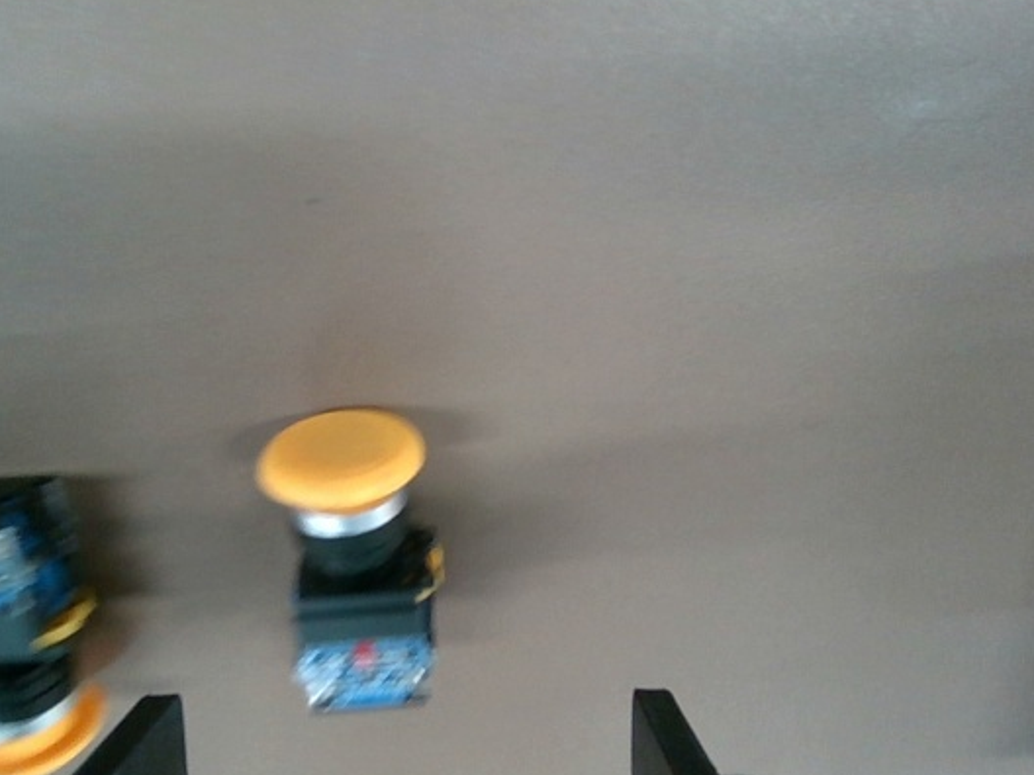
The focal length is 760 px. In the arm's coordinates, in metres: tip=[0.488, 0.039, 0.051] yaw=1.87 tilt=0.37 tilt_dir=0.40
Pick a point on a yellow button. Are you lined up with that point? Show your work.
Yellow button: pixel (347, 550)
Going straight down, the gripper lands at: (413, 612)
Gap right in the image: about -0.016 m
Gap up in the image: about 0.020 m
Image right, in the arm's axes = (cos(yaw), sin(yaw)) = (cos(1.87), sin(1.87)) = (-0.295, 0.956)
Image up, in the arm's axes = (-sin(yaw), cos(yaw)) = (-0.956, -0.295)
Move = gap right * image right + gap up * image up = -0.016 * (-0.295, 0.956) + 0.020 * (-0.956, -0.295) = (-0.014, -0.021) m
New position = tip + move = (0.488, 0.039) + (-0.014, -0.021) = (0.474, 0.018) m
Length of the move = sqrt((-0.014)^2 + (-0.021)^2) = 0.025 m
Lined up (within 0.02 m)? 0.025 >= 0.02, so no
